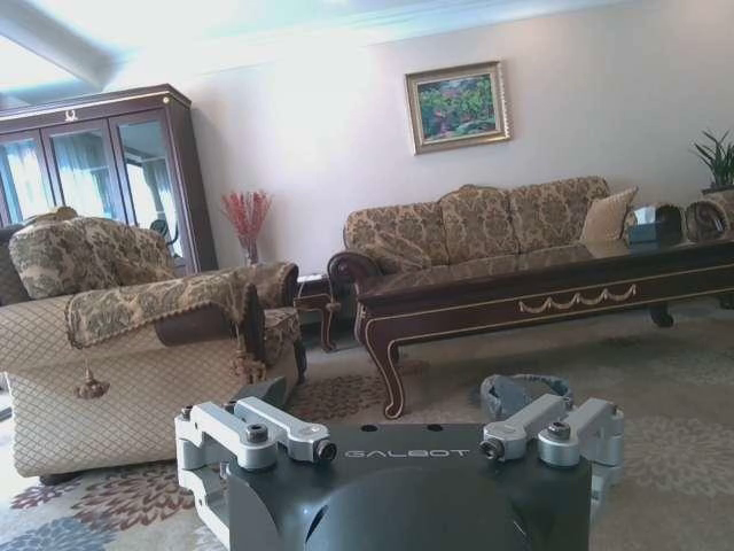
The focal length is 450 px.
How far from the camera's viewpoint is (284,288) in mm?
2296

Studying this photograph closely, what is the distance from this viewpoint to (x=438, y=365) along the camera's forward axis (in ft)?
7.894

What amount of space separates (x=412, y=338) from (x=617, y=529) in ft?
3.016

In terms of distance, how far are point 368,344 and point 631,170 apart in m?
3.135

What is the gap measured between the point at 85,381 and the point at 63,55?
2999 mm

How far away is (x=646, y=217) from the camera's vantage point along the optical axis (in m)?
2.043

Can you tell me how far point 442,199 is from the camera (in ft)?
11.750

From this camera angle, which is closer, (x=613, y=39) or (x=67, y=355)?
(x=67, y=355)

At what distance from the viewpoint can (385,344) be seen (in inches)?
69.33

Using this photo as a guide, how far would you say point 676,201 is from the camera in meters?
3.684

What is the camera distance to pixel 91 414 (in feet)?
5.129

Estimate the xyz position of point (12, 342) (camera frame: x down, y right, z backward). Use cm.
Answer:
(19.4, -114.2, -143.3)

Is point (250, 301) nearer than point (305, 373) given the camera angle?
Yes

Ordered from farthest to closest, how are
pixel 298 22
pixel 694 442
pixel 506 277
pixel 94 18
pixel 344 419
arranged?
pixel 298 22
pixel 94 18
pixel 344 419
pixel 506 277
pixel 694 442

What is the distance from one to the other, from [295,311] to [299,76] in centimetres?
238.4

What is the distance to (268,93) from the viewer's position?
369.0 cm

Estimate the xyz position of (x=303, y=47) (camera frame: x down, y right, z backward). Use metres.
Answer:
(-1.905, -0.533, -3.651)

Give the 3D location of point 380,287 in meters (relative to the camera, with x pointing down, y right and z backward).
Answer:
(0.023, 0.046, -1.870)

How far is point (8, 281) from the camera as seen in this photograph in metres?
1.548

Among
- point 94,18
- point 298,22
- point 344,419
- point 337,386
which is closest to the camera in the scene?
point 344,419

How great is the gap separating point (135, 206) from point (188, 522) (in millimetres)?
2815

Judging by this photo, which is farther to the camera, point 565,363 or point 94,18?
point 94,18

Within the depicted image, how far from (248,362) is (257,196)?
249.2 centimetres
